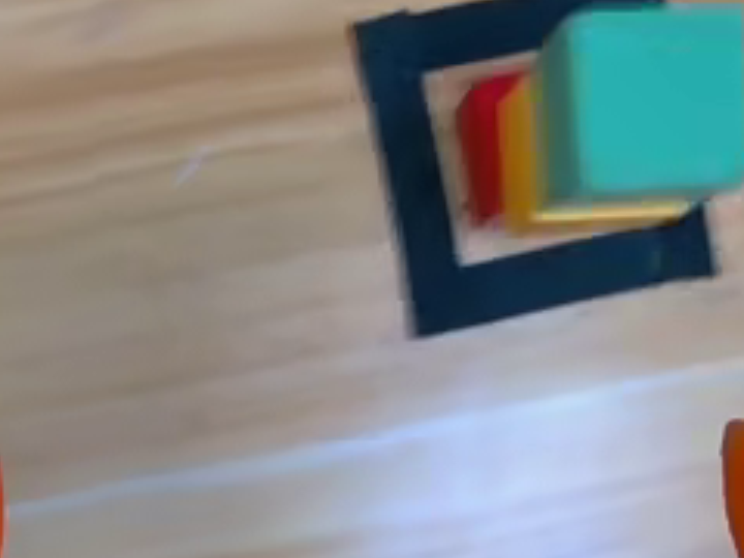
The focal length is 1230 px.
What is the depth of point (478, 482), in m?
0.393
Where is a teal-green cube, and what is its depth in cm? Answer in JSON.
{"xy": [643, 88], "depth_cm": 27.2}
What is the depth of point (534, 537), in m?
0.393
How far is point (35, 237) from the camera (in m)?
0.390
